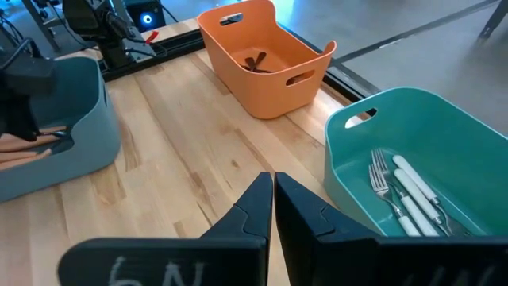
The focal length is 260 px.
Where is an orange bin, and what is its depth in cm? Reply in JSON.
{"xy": [272, 94], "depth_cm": 43.8}
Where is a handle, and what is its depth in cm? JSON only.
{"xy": [399, 160], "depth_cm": 41.5}
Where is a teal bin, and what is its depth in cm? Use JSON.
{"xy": [421, 128], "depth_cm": 38.6}
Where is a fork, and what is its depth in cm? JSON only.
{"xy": [379, 187], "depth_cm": 38.9}
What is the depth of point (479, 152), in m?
0.326
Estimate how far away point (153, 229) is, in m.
0.365
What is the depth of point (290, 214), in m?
0.080
